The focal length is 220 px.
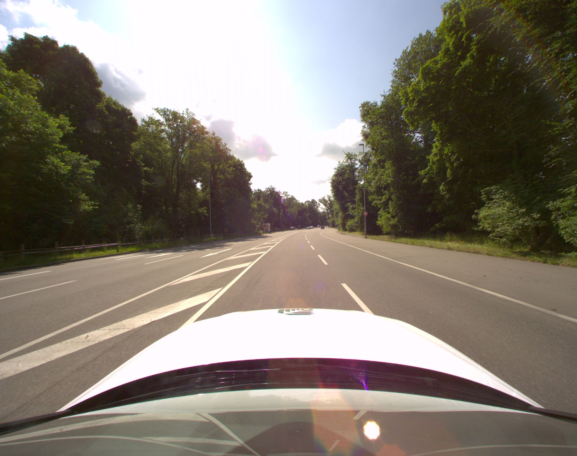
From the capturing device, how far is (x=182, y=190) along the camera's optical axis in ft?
95.5

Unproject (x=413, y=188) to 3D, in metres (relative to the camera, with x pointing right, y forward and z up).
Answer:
(13.05, 23.38, 4.12)

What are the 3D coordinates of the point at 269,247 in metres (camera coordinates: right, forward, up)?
(-1.69, 16.08, -1.56)

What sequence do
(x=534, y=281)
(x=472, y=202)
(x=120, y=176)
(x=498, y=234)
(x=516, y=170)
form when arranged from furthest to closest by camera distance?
(x=120, y=176) → (x=472, y=202) → (x=516, y=170) → (x=498, y=234) → (x=534, y=281)

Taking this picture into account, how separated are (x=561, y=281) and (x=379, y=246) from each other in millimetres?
10351

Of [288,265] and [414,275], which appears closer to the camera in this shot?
[414,275]

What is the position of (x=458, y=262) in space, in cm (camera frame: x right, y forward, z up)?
(658, 856, -141)

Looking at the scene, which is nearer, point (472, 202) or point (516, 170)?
point (516, 170)

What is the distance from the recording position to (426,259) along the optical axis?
9.50 meters

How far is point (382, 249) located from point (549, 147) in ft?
26.9

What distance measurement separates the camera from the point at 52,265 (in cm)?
1061

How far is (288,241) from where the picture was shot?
22226mm

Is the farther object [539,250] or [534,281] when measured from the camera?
[539,250]

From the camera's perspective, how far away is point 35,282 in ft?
21.3

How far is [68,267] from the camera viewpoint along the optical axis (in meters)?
9.45

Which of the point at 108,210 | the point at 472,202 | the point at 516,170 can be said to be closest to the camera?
the point at 516,170

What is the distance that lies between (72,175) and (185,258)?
10.6 metres

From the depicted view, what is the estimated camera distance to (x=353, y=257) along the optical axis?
10.4 meters

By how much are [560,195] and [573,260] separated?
2.47 metres

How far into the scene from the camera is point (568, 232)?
23.9 feet

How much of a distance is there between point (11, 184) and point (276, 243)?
16302 millimetres

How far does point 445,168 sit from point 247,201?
31218 mm

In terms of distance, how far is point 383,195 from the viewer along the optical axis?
26.0m
